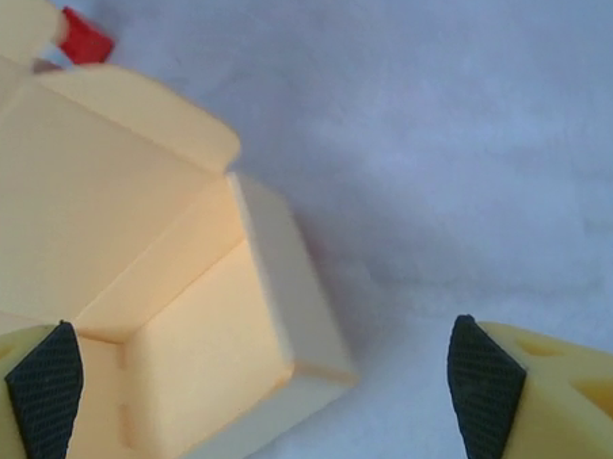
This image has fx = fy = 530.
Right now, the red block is 38 cm from the gripper tips.
